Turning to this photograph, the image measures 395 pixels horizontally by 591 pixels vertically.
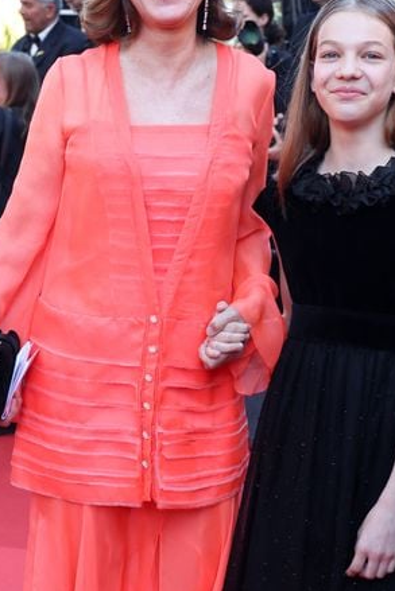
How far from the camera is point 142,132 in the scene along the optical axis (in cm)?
275

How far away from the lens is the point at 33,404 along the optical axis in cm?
282

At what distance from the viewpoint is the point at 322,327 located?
2.70 metres

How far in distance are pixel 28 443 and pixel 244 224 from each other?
58cm

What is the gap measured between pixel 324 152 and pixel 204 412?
1.72 feet

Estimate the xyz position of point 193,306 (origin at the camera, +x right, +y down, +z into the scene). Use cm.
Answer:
(-1, 2, 275)

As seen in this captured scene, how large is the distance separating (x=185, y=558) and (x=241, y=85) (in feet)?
2.91

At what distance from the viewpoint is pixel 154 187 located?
8.93 feet

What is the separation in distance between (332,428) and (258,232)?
0.45m

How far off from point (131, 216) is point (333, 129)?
0.39 m

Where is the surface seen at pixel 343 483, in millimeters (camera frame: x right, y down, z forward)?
(254, 330, 2615)

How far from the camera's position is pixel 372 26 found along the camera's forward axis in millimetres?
2615

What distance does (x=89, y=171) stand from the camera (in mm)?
2724

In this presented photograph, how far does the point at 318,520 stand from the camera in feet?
8.62

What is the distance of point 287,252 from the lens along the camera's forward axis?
2756 mm

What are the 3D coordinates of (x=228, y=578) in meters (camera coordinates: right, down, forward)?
(0.06, 0.52, 2.72)

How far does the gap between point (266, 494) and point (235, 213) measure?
0.52 metres

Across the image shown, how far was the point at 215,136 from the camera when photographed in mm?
2755
